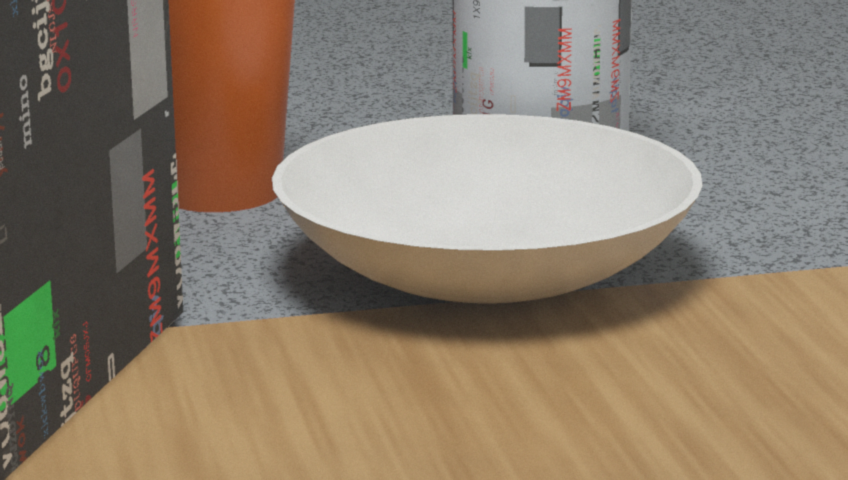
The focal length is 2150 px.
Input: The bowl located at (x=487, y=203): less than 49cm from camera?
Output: no
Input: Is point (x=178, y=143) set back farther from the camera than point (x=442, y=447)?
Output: yes
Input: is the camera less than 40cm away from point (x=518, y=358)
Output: no
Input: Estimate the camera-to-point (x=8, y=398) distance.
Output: 58.6cm
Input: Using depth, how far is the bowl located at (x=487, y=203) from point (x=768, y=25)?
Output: 33.1cm
